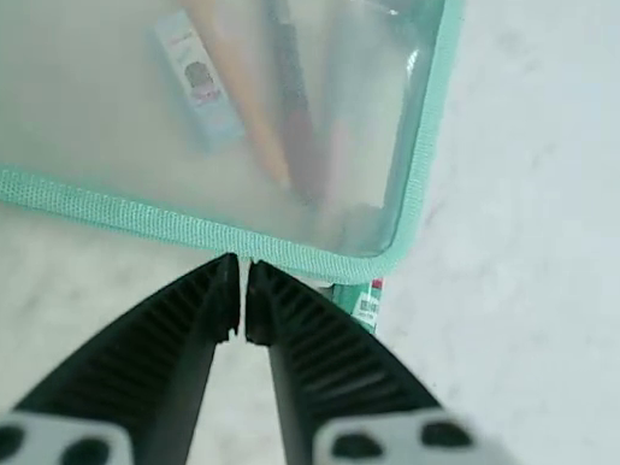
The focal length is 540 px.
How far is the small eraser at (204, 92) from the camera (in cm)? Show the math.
Actual size ≈ 6.1 cm
Endpoints: (167, 17), (228, 141)
Apparent size = √((228 - 167)² + (141 - 17)²) = 138 px
Depth = focal length × actual size / apparent size = 540 × 6.1 / 138 = 23.9 cm
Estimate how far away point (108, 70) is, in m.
0.233
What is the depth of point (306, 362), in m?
0.096
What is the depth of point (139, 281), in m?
0.224
